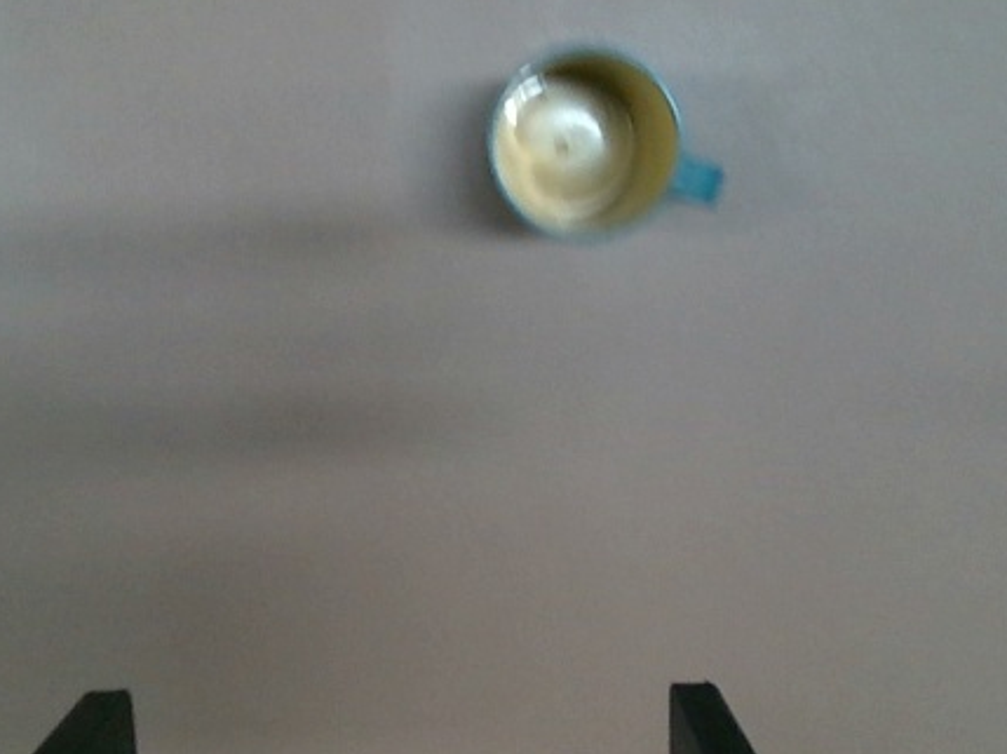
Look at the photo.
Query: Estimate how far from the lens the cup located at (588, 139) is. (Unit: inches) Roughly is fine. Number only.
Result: 18
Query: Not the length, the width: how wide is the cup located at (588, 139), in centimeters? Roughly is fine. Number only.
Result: 9
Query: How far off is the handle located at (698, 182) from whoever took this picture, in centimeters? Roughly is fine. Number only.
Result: 46
